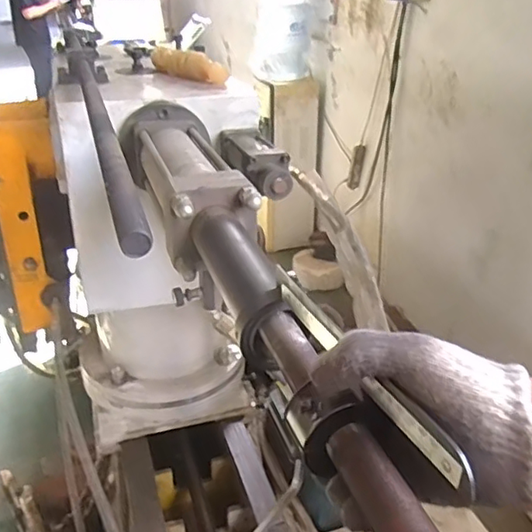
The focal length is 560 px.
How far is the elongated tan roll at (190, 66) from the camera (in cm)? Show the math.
Opposite edges: (150, 56), (228, 73)
Real size ~ 16.5 cm
Size in the image = sqrt((228 - 150)**2 + (73 - 56)**2) = 80 px
Depth = focal length * real size / size in the image = 560 * 16.5 / 80 = 115.5 cm
